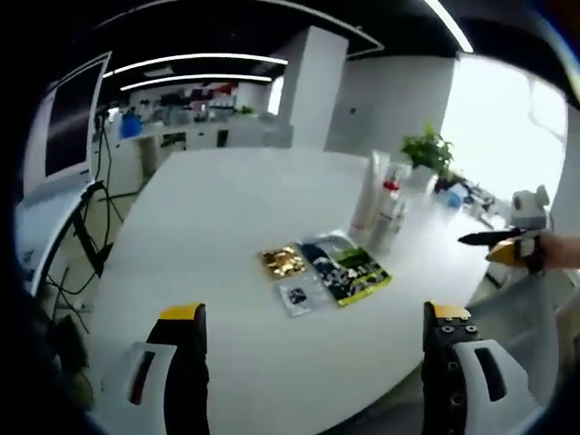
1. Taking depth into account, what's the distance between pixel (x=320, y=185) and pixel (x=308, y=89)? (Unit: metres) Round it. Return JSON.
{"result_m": 2.4}
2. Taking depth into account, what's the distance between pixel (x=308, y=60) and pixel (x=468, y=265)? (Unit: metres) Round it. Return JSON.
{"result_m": 2.9}
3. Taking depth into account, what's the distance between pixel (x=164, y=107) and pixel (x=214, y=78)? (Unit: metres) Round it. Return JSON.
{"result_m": 1.5}
